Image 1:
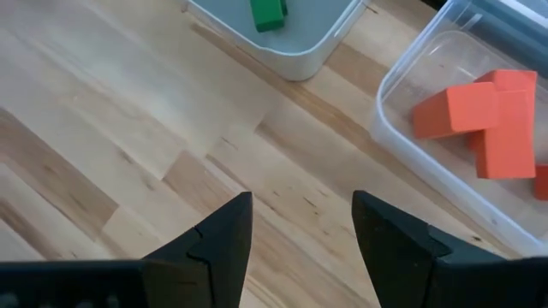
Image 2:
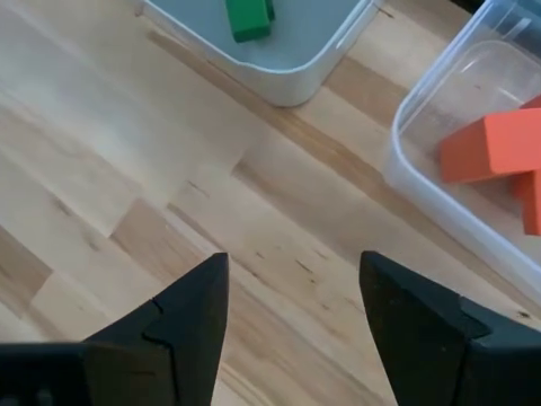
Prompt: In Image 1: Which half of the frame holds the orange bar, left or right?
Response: right

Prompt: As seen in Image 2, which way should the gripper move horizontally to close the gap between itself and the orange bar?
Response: right

